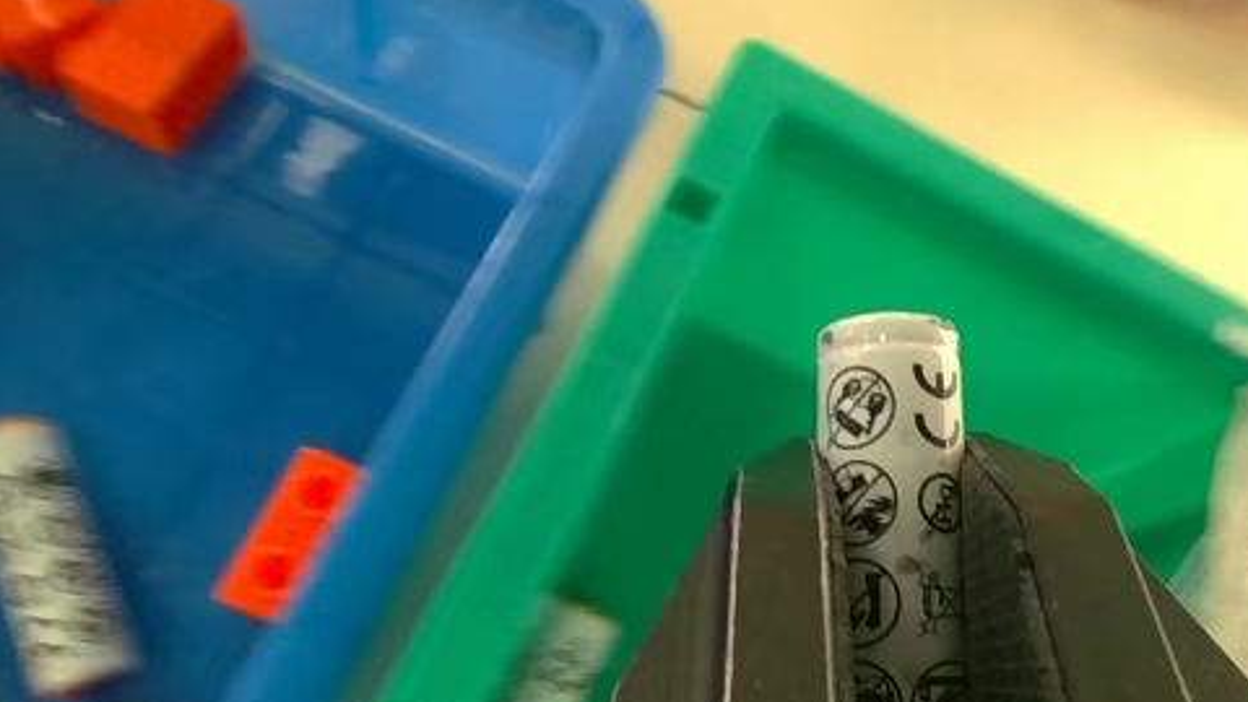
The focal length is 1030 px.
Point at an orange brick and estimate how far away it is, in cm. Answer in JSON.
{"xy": [165, 55], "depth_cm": 20.8}
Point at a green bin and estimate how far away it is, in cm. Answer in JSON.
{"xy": [1129, 328], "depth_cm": 17.9}
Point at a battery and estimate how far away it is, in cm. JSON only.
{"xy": [61, 601], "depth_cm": 17.6}
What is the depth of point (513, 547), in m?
0.144
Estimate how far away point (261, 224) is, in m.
0.218
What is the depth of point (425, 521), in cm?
14.6
